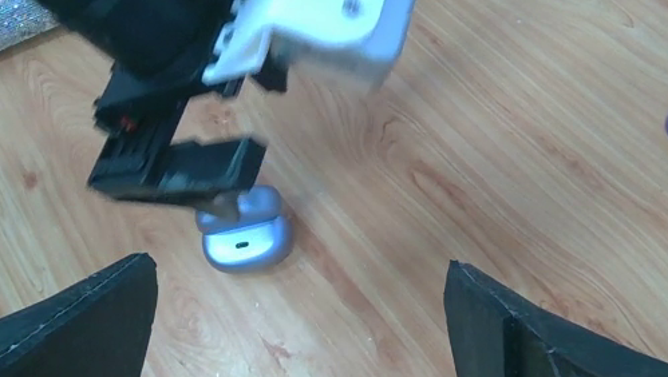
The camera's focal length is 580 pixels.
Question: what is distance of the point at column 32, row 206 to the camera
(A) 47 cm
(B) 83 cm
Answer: (A) 47 cm

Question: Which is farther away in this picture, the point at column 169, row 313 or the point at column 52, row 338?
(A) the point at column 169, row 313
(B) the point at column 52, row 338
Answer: (A) the point at column 169, row 313

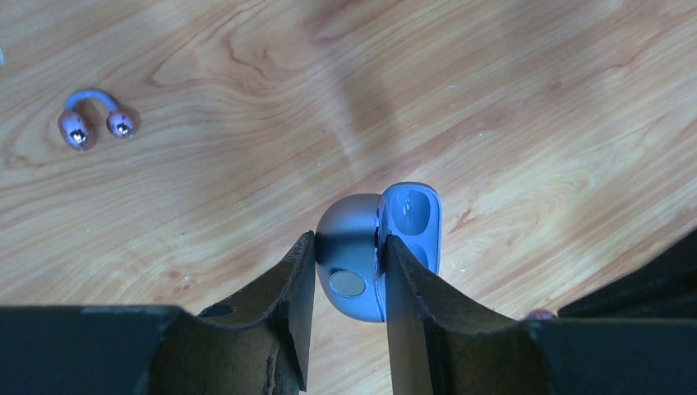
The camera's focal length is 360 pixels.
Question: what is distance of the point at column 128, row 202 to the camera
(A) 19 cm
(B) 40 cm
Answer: (A) 19 cm

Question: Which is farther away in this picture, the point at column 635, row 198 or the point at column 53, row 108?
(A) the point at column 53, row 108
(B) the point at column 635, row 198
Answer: (B) the point at column 635, row 198

